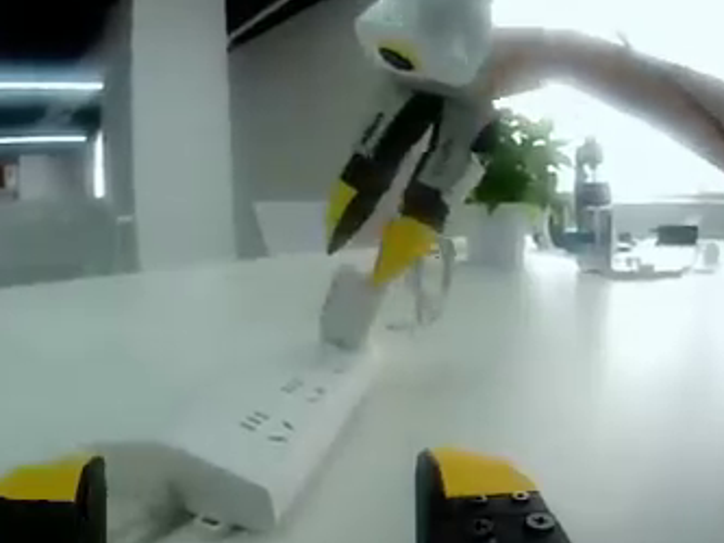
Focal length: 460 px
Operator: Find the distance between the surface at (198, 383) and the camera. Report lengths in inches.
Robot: approximately 12.6 inches
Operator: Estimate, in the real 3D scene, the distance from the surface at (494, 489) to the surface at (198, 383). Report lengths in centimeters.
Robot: approximately 27.6 centimeters
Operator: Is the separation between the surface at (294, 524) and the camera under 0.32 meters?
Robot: yes
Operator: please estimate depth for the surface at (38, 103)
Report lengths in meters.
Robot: approximately 3.270 meters
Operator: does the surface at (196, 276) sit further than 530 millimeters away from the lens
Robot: yes
